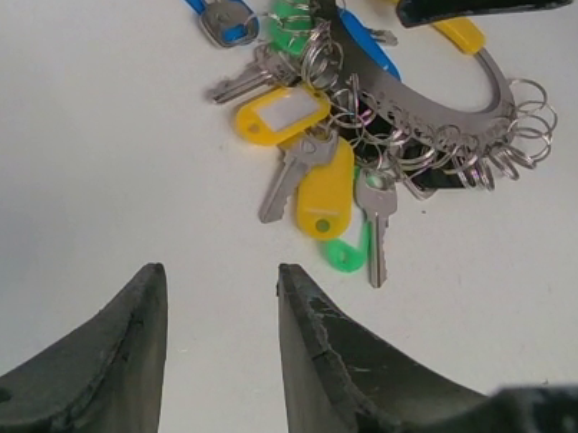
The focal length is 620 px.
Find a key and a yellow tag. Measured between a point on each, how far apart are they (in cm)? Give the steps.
Key: pixel (375, 185), depth ≈ 27.6 cm
Yellow tag: pixel (286, 111), depth ≈ 26.5 cm
Offset across the image ≈ 5.1 cm
Depth offset = 27.6 − 26.5 = 1.1 cm
Straight-line distance = √(offset across the image² + depth offset²) = √(5.1² + 1.1²) = 5.2 cm
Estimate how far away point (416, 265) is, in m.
0.273
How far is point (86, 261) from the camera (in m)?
0.215
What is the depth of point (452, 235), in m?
0.287
